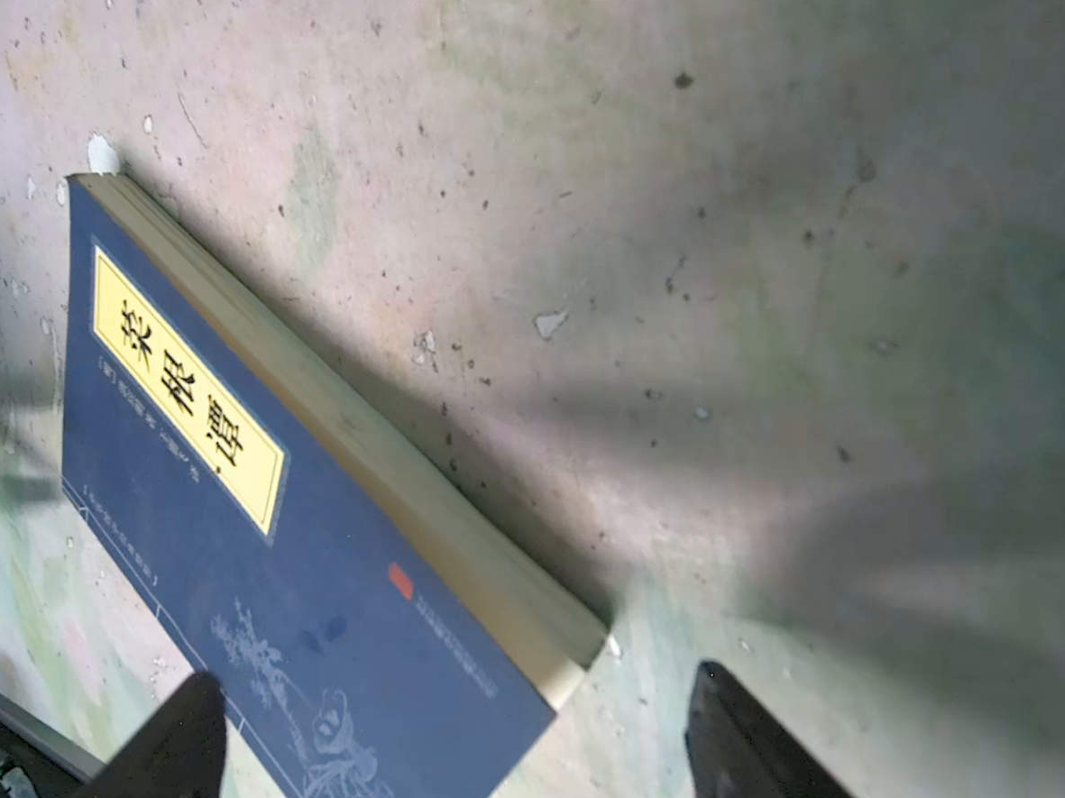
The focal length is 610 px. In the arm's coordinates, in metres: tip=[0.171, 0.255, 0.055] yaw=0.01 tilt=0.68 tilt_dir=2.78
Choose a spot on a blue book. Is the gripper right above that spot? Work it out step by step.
Blue book: at (399, 650)
Spot straight below the gripper: (509, 624)
Error right in the image ≈ -0.025 m
Error up in the image ≈ -0.015 m
Image right, in the arm's axes = (cos(yaw), sin(yaw)) = (cos(0.01), sin(0.01)) = (1.000, 0.010)
Image up, in the arm's axes = (-sin(yaw), cos(yaw)) = (-0.010, 1.000)
Move = error right × image right + error up × image up = -0.025 × (1.000, 0.010) + (-0.015) × (-0.010, 1.000) = (-0.025, -0.015) m
Goal = tip + move = (0.171, 0.255) + (-0.025, -0.015) = (0.146, 0.240) m
Length of the move = √((-0.025)² + (-0.015)²) = 0.029 m
Lined up (within 0.02 m)? 0.029 ≥ 0.02, so no
